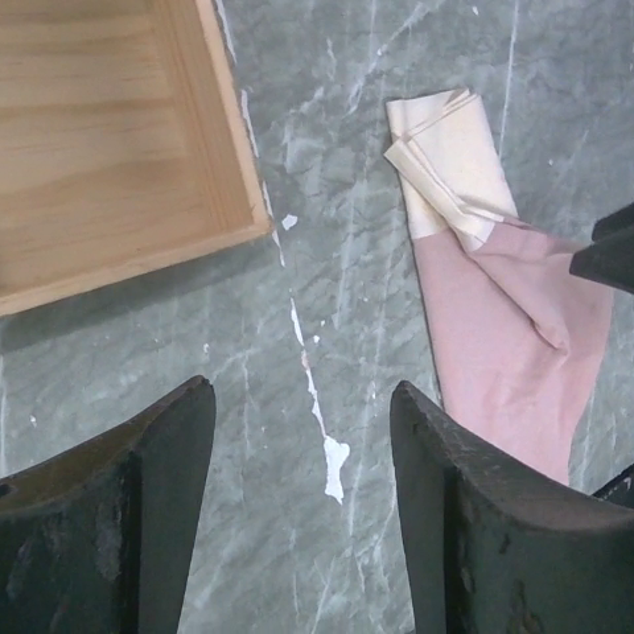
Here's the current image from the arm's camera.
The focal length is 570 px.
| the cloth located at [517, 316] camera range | 362 millimeters |
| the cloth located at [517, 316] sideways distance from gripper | 128 millimeters to the right |
